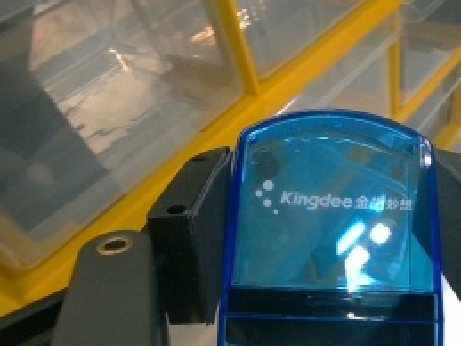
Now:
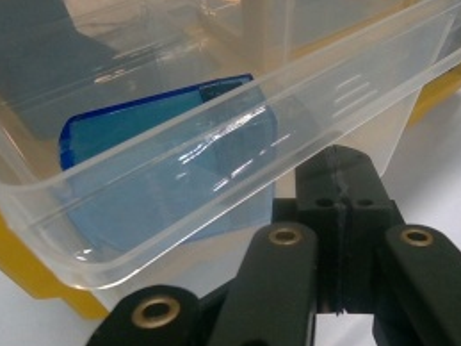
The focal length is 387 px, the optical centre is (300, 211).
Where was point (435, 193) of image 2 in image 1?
out of view
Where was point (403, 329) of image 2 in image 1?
on the gripper
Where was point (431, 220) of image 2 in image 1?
out of view
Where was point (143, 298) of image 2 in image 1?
on the gripper
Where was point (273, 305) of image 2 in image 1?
on the gripper
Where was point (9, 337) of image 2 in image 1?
out of view
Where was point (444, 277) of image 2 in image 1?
on the gripper
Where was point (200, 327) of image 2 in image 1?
on the gripper
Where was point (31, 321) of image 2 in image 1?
out of view
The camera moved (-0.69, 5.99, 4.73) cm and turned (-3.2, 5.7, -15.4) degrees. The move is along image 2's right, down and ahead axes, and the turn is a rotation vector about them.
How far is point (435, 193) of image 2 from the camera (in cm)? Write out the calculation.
In image 1: out of view, so can't triangulate
Depth by eye ≈ 31.7 cm
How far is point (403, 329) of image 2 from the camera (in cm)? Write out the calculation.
In image 1: it moves with the camera, so can't triangulate
Depth by eye ≈ 7.7 cm
